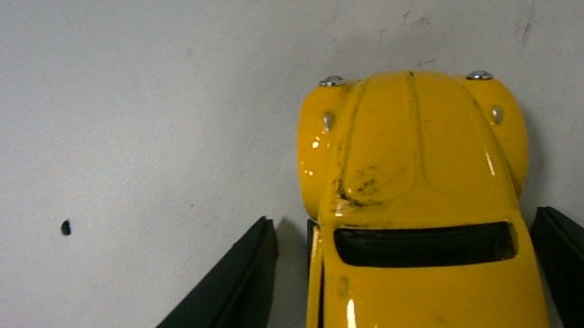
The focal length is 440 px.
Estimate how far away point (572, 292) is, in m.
0.077
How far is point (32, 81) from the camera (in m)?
0.118
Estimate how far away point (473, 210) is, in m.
0.083
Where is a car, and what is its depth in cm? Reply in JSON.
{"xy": [427, 295], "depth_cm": 7.4}
